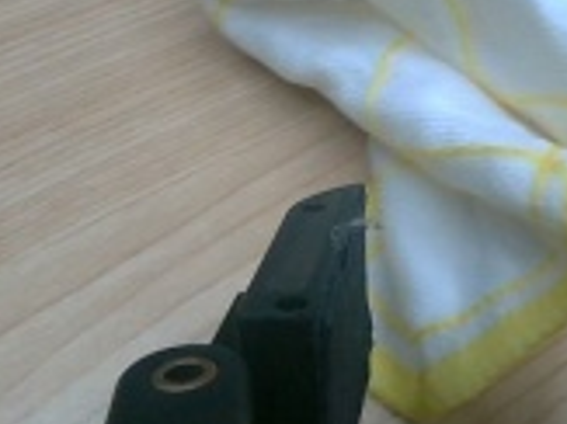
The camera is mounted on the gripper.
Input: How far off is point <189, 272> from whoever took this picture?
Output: Depth: 148 millimetres.
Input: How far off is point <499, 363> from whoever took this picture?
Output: Depth: 111 millimetres.
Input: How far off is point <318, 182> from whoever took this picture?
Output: Depth: 155 millimetres.
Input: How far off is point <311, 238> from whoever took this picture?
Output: Depth: 83 millimetres.
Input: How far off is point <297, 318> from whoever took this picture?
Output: Depth: 70 millimetres.
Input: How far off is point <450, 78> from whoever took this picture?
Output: Depth: 132 millimetres.
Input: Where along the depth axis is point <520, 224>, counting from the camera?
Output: Depth: 112 millimetres.
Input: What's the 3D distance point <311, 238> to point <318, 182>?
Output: I'd say 73 millimetres.
